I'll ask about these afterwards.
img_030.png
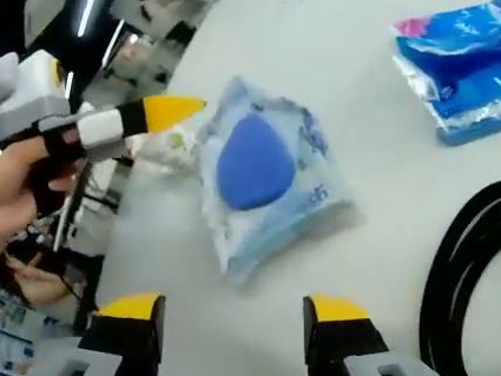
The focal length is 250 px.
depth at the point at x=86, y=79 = 365 centimeters
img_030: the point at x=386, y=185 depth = 13 centimeters
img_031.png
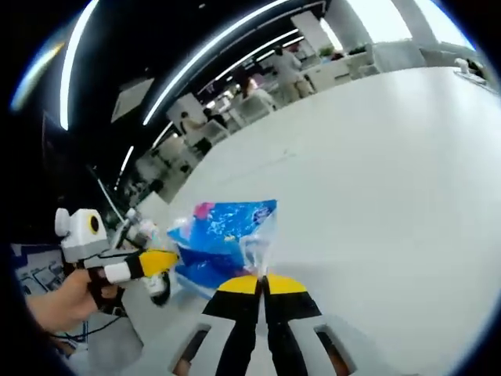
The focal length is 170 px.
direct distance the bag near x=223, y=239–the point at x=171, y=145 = 496 centimeters
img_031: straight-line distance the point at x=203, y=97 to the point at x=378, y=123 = 374 centimeters
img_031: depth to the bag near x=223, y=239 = 15 centimeters
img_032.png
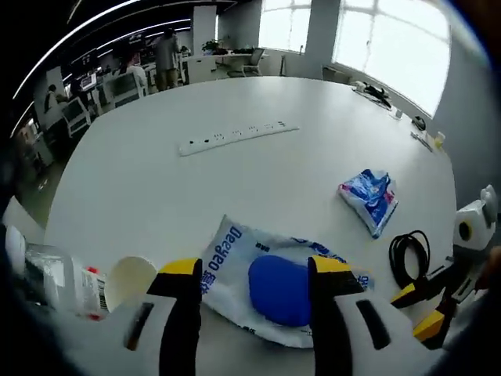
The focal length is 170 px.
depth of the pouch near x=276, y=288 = 15 centimeters
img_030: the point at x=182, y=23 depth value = 248 centimeters
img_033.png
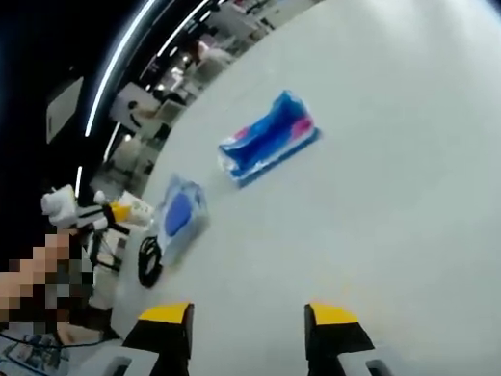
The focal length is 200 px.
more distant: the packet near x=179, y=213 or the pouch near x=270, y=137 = the packet
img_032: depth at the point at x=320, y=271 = 9 centimeters
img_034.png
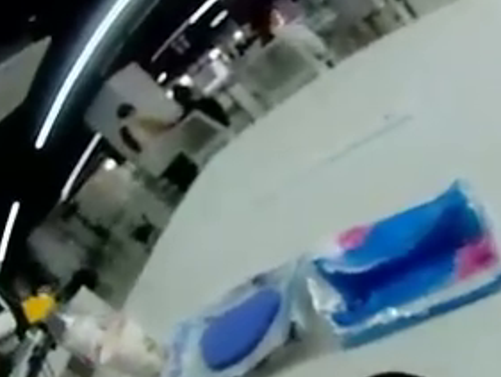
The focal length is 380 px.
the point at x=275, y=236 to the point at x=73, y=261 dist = 494 centimeters
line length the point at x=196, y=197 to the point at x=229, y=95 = 280 centimeters
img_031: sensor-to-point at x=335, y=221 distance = 22 centimeters
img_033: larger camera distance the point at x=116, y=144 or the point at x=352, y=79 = the point at x=116, y=144
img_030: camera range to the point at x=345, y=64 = 19 centimeters
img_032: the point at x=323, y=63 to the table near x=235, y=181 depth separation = 178 centimeters
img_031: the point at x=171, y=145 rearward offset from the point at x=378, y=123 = 386 centimeters
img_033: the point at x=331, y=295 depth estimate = 12 centimeters
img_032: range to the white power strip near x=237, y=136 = 35 centimeters
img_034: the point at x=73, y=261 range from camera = 468 centimeters
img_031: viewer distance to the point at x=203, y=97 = 306 centimeters
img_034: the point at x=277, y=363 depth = 28 centimeters
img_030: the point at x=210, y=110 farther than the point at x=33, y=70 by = 25 centimeters
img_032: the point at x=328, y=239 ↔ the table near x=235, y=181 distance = 17 centimeters
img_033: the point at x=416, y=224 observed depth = 10 centimeters
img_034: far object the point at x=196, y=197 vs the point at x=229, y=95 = the point at x=229, y=95
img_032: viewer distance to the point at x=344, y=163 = 32 centimeters
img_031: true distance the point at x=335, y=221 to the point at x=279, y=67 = 263 centimeters
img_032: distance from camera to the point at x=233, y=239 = 18 centimeters
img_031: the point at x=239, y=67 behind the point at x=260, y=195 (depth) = 208 centimeters
